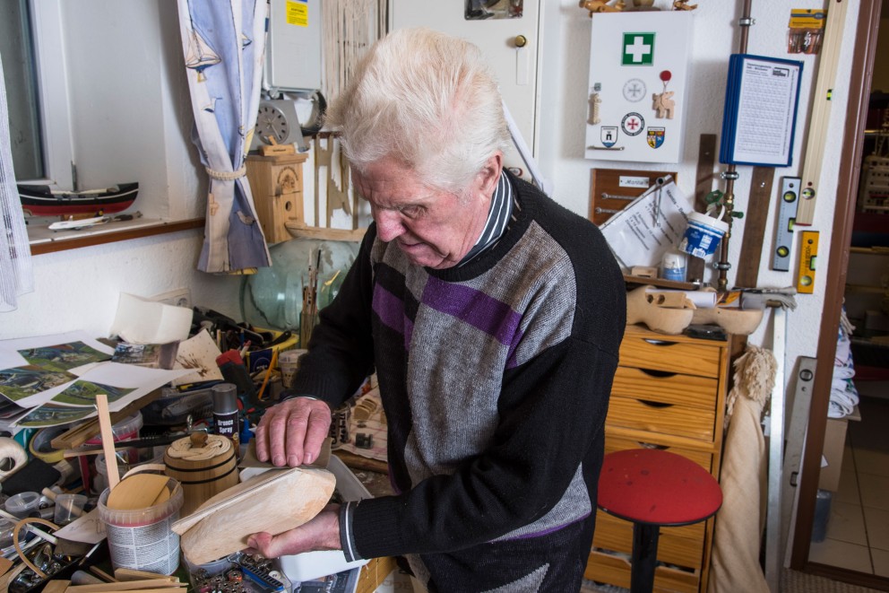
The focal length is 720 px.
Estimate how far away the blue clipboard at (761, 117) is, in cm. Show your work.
Edges: (767, 56), (754, 166)
Physical size ≈ 35.9 cm
Size in pixels = √((767 - 754)² + (166 - 56)²) = 111 px
Distance = focal length × physical size / size in pixels = 720 × 35.9 / 111 = 232.9 cm
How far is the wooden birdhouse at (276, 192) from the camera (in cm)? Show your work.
Edges: (276, 154), (275, 244)
Physical size ≈ 28.4 cm
Size in pixels = √((276 - 275)² + (244 - 154)²) = 90 px
Distance = focal length × physical size / size in pixels = 720 × 28.4 / 90 = 227.2 cm
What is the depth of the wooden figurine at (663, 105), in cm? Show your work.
Edges: (663, 92), (663, 119)
Physical size ≈ 9.0 cm
Size in pixels = 119 - 92 = 27 px
Distance = focal length × physical size / size in pixels = 720 × 9.0 / 27 = 240.0 cm
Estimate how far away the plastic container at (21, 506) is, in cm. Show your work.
Edges: (2, 508), (40, 499)
Physical size ≈ 6.7 cm
Size in pixels = √((40 - 2)² + (508 - 499)²) = 39 px
Distance = focal length × physical size / size in pixels = 720 × 6.7 / 39 = 123.7 cm
